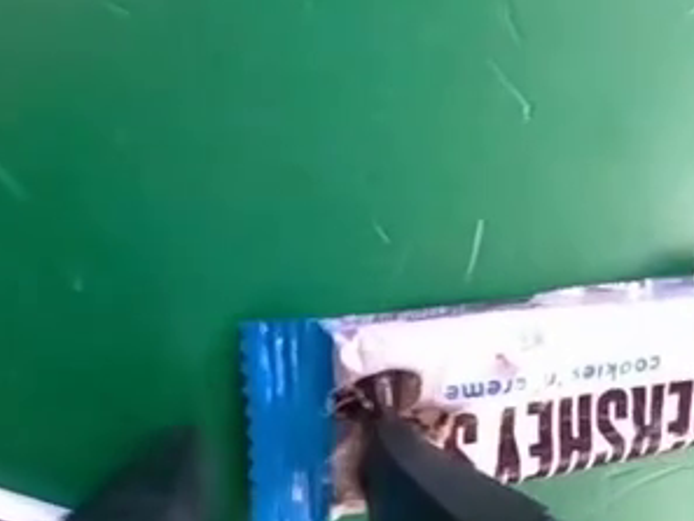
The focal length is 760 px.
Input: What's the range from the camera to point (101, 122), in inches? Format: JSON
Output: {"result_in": 3.4}
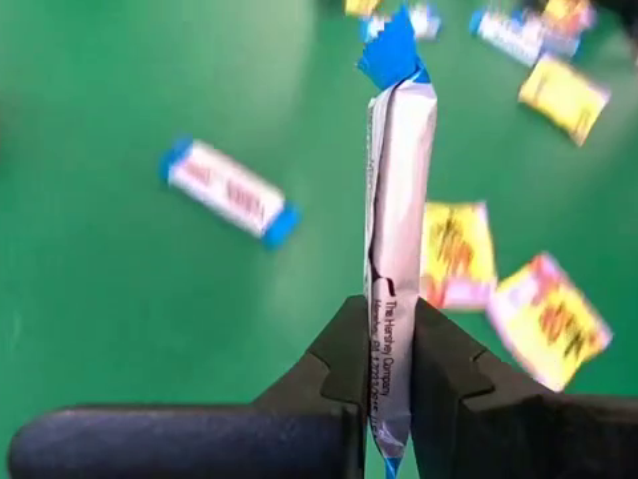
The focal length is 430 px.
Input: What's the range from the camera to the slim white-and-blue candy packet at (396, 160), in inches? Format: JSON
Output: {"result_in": 3.1}
